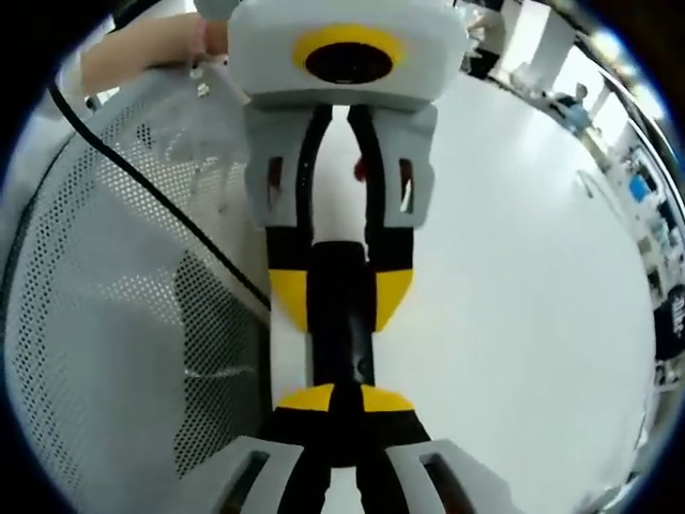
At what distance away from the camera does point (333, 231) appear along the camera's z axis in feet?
0.570

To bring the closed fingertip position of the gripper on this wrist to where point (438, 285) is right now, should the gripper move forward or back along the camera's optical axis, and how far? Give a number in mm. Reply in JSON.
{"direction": "forward", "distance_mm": 35}

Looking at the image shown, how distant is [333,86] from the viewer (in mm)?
59

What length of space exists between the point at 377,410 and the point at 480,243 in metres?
0.172

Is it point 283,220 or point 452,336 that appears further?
point 452,336

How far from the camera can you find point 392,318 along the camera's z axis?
0.502 ft

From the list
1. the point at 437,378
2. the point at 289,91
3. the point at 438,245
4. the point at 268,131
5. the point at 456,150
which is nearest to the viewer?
the point at 289,91

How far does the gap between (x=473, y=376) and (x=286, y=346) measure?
13.9 centimetres

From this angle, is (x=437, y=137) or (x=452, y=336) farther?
(x=437, y=137)

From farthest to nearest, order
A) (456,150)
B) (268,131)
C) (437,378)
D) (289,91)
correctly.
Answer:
(456,150) → (437,378) → (268,131) → (289,91)

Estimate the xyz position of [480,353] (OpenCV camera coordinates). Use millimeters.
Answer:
(105, 59, 145)

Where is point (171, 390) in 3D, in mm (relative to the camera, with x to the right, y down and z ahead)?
(-110, 72, 101)

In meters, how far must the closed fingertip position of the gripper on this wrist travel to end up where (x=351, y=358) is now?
0.010

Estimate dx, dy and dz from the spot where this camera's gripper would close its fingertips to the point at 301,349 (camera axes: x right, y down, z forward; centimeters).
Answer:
(-3.9, -0.8, 1.4)

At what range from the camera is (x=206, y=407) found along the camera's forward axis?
117 millimetres

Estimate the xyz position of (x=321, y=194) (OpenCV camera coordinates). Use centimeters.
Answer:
(-1.9, -7.2, 18.6)

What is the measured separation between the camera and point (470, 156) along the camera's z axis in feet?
0.735

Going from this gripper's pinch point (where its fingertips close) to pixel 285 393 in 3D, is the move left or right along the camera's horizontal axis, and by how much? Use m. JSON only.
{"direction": "left", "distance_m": 0.049}

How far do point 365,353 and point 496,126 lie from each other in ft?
1.431

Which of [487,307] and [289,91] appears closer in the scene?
[289,91]

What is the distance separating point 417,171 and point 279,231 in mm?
72

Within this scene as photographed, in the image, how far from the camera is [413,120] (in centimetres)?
8.0

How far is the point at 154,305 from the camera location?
113mm

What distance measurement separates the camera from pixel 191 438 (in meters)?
0.095

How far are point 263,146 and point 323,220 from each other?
0.095m

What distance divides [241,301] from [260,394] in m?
0.075

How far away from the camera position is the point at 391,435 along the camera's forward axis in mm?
60
